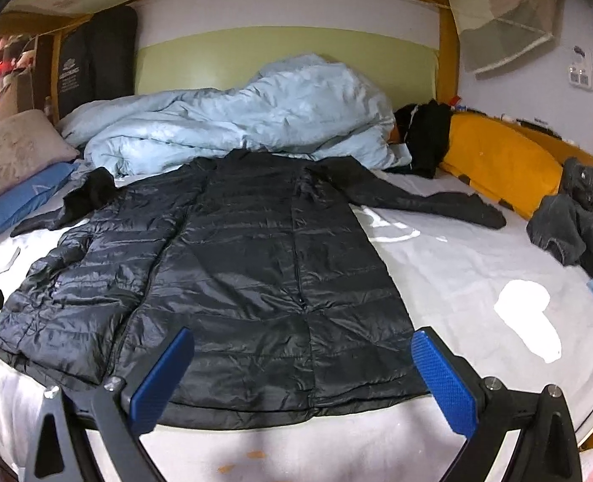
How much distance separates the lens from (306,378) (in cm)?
17.7

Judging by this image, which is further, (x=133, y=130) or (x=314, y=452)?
(x=133, y=130)

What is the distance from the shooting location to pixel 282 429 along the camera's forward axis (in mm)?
153

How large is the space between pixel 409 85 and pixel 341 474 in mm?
1354

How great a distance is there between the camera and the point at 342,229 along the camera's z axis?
379 mm

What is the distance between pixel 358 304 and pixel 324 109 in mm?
624

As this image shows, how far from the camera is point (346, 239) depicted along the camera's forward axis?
1.156 ft

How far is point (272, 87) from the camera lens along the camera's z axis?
0.732 m

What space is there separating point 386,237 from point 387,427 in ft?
0.910

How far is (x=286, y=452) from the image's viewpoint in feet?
0.451

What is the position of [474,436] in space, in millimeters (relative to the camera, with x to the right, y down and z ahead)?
(46, 50, 40)

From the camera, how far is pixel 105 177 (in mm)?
485

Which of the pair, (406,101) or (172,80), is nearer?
(172,80)

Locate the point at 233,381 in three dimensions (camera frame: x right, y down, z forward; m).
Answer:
(-0.048, 0.105, 0.170)

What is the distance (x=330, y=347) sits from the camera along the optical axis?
0.203m

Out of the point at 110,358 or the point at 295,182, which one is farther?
the point at 295,182

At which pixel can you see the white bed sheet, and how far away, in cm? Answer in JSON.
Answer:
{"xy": [452, 272], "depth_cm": 29.2}

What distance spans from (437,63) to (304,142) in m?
0.922
